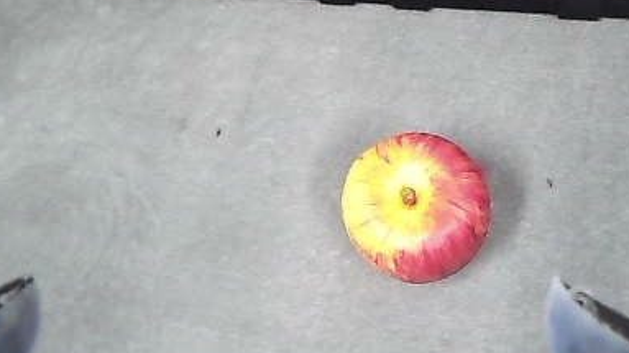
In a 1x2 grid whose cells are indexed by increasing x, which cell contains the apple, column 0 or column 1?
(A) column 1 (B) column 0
A

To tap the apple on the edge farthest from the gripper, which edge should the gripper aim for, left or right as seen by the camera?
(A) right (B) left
A

